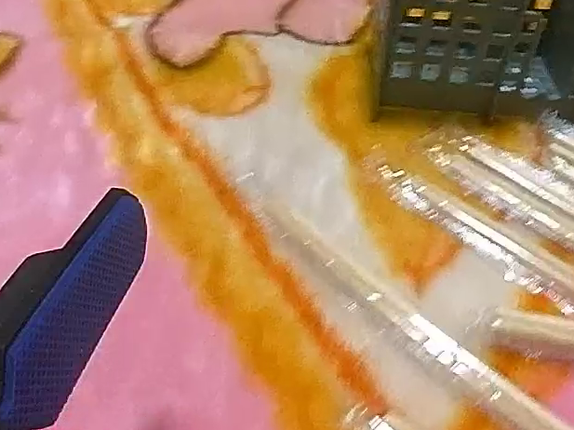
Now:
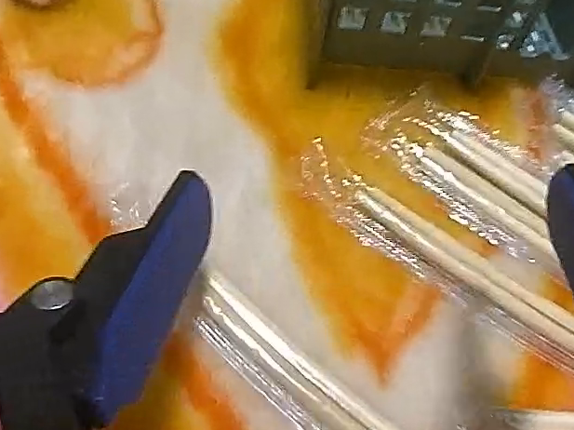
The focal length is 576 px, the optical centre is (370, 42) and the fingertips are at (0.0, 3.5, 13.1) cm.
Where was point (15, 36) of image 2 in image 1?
[163, 84]
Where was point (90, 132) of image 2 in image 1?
[221, 142]
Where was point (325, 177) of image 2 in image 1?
[383, 172]
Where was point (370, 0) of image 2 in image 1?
[412, 56]
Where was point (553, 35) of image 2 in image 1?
[548, 82]
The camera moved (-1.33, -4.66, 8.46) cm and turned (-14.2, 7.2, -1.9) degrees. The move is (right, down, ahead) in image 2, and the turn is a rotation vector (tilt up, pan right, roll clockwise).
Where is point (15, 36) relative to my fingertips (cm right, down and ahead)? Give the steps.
Same point in image 1: (163, 84)
Lens distortion: noticeable, but triangulation still works here
With the camera's turn undone = (163, 84) rotated by (14.2, -7.2, 1.9) degrees = (74, -70)
Parallax in y = -70 − 36 = -106 px
Pixels from centre = -70 − 42 = -112 px
Depth = (focal length × move down − pixels from centre × move ahead) ÷ parallax = (576 × (-4.66) − (-112) × 8.46) ÷ (-106) = (-2684.16 − (-947.52)) ÷ (-106) = -1736.64 ÷ (-106) = 16.4 cm
Right of the camera ≈ -11.8 cm
Down from the camera ≈ -0.2 cm
Offset = (right, down, depth) − fingertips = (-11.8, -0.2, 16.4) − (0.0, 3.5, 13.1) = (-11.8, -3.7, 3.3) cm
Would closing now pinch that exact spot? no
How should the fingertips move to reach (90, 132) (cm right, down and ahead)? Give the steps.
Same point in image 1: (221, 142)
Lens distortion: noticeable, but triangulation still works here
With the camera's turn undone = (221, 142) rotated by (14.2, -7.2, 1.9) degrees = (142, -7)
Parallax in y = -7 − 132 = -139 px
Pixels from centre = -7 − 42 = -49 px
Depth = (focal length × move down − pixels from centre × move ahead) ÷ parallax = (576 × (-4.66) − (-49) × 8.46) ÷ (-139) = (-2684.16 − (-414.54)) ÷ (-139) = -2269.62 ÷ (-139) = 16.3 cm
Right of the camera ≈ -8.7 cm
Down from the camera ≈ 2.8 cm
Offset = (right, down, depth) − fingertips = (-8.7, 2.8, 16.3) − (0.0, 3.5, 13.1) = (-8.7, -0.7, 3.2) cm
Would closing now pinch that exact spot? no
